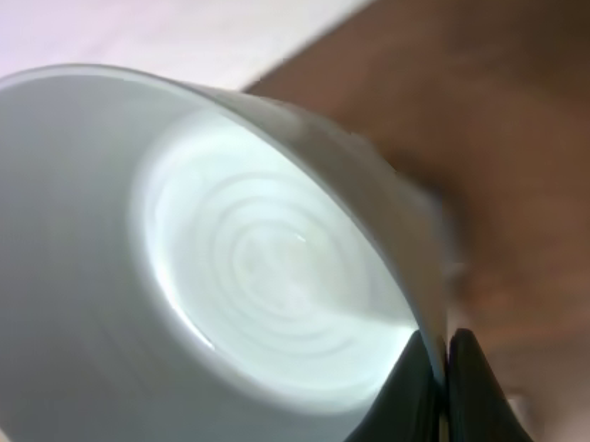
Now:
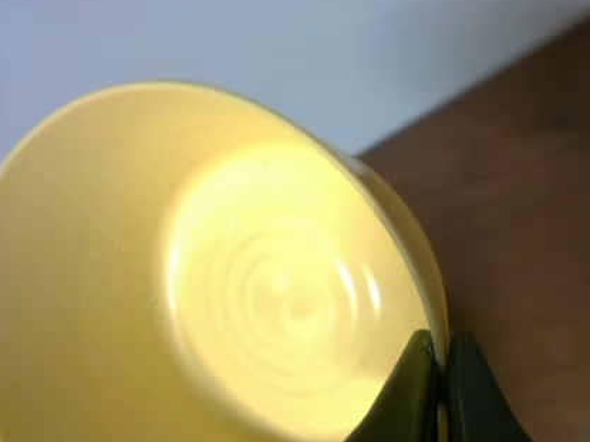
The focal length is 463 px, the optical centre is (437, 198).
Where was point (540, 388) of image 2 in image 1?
[541, 257]
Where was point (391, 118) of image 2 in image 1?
out of view
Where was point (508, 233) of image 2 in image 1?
[506, 97]
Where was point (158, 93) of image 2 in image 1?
moved
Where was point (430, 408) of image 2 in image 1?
on the gripper
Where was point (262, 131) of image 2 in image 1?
moved
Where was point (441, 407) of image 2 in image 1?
on the gripper
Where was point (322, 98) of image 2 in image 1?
out of view
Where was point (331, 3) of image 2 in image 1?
out of view
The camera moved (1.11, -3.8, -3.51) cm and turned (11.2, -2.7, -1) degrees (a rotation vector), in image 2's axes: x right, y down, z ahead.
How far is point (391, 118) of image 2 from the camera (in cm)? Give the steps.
In image 1: out of view, so can't triangulate
Estimated depth ≈ 50.3 cm
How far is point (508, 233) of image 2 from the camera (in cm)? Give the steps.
In image 1: (506, 97)
Lens distortion: small
Corrected for the turn = (506, 97) rotated by (-11.2, 2.7, 1) degrees = (528, 190)
Shift in y = 190 - 233 = -43 px
Pixels from centre = 190 - 198 = -8 px
Depth = (focal length * move down - pixels from centre * move ahead) / shift = (463 * (-3.8) - (-8) * (-3.51)) / (-43) = (-1759.4 - 28.08) / (-43) = -1787.48 / (-43) = 41.6 cm
